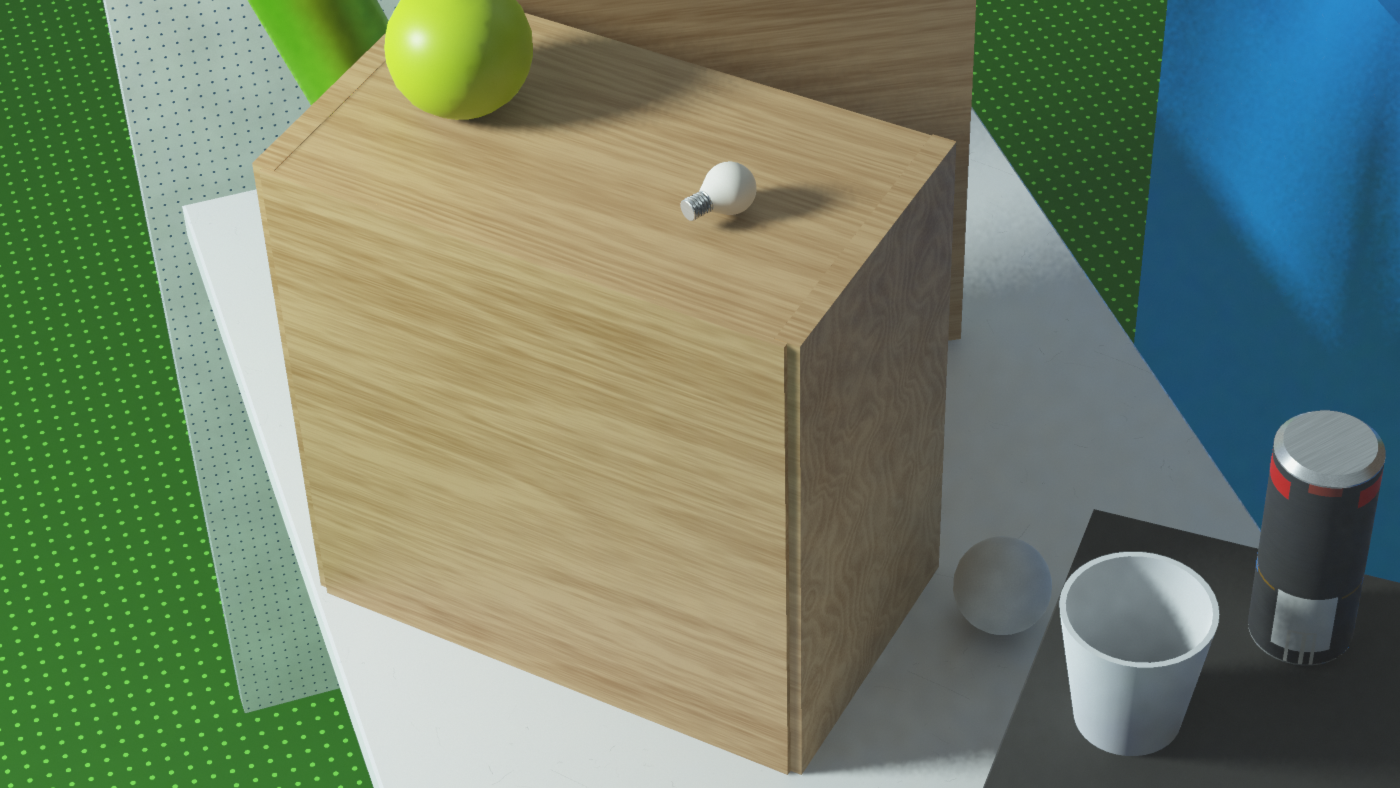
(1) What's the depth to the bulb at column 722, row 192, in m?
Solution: Roughly 1.49 meters
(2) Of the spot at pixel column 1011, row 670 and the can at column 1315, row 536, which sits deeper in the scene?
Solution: The spot at pixel column 1011, row 670
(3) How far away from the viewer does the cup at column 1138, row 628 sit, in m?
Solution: Roughly 1.48 meters
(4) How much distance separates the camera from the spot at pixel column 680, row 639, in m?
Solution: Roughly 1.61 meters
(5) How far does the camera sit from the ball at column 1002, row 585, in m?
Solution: Roughly 1.68 meters
